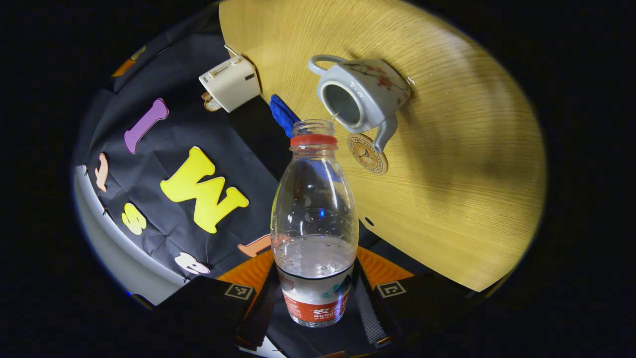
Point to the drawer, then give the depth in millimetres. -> I can't spot any drawer.
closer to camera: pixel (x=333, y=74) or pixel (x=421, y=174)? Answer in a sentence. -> Of pixel (x=421, y=174) and pixel (x=333, y=74), the one nearer the lens is pixel (x=333, y=74).
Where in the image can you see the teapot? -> (x=360, y=94)
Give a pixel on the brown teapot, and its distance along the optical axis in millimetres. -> I don't see any brown teapot in this image.
